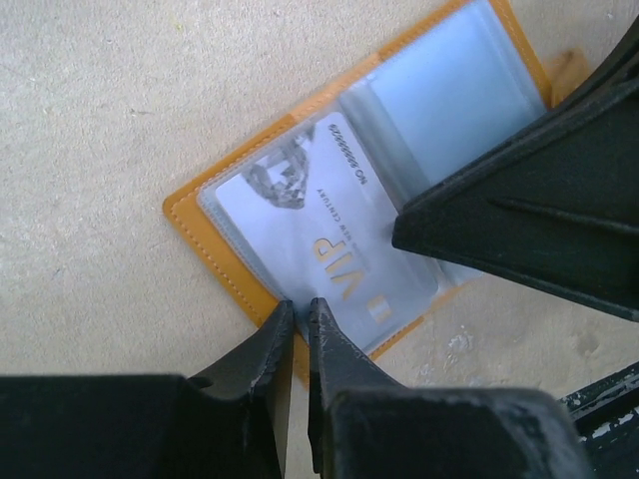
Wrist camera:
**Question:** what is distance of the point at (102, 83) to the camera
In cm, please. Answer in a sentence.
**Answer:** Measured from the camera, the point at (102, 83) is 13.1 centimeters away.

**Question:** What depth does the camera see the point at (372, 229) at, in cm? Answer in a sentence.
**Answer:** In camera coordinates, the point at (372, 229) has a depth of 15.1 centimeters.

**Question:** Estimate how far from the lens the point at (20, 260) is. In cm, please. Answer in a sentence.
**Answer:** Seen from the camera, the point at (20, 260) lies at a depth of 13.2 centimeters.

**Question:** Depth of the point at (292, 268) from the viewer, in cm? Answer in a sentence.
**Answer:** The estimated depth of the point at (292, 268) from the camera is 14.7 centimeters.

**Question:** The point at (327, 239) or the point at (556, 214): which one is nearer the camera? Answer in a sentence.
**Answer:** Of the two, the point at (327, 239) and the point at (556, 214), the one nearest the camera is the point at (556, 214).

